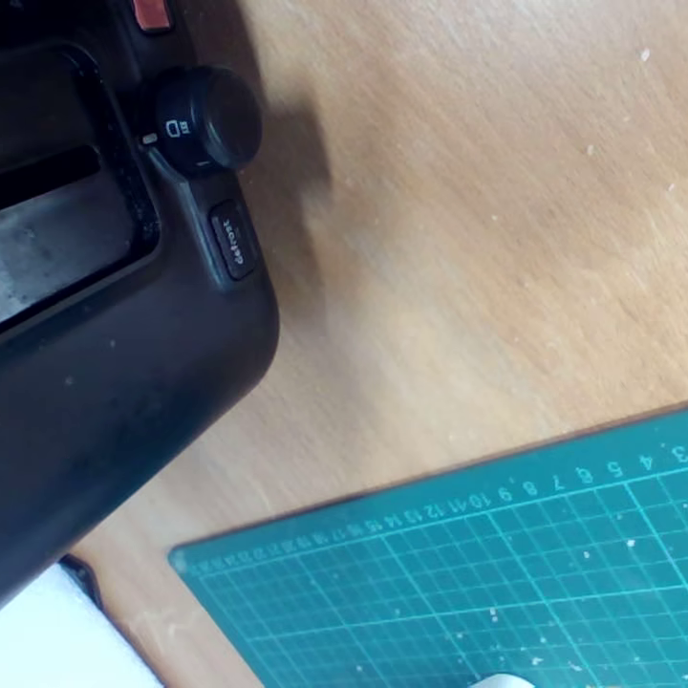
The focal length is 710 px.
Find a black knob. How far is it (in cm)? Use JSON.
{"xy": [211, 119], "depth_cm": 23.1}
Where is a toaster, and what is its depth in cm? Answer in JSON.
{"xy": [33, 400], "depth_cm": 19.5}
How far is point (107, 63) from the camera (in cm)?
21.9
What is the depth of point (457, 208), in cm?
28.2
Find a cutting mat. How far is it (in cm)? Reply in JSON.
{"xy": [608, 572], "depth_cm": 33.6}
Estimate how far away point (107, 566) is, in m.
0.572
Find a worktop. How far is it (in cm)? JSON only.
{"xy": [511, 239], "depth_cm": 27.7}
